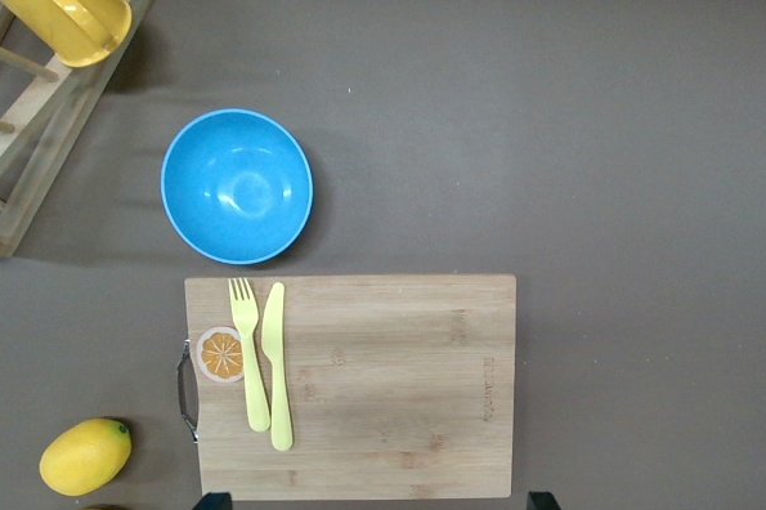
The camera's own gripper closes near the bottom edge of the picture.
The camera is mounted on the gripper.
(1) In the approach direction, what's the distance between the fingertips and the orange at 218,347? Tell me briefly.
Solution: 333 millimetres ahead.
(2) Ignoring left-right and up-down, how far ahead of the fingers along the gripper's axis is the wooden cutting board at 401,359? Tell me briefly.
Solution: Something like 341 millimetres.
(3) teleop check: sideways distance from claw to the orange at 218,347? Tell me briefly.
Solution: Roughly 184 millimetres left for the orange at 218,347.
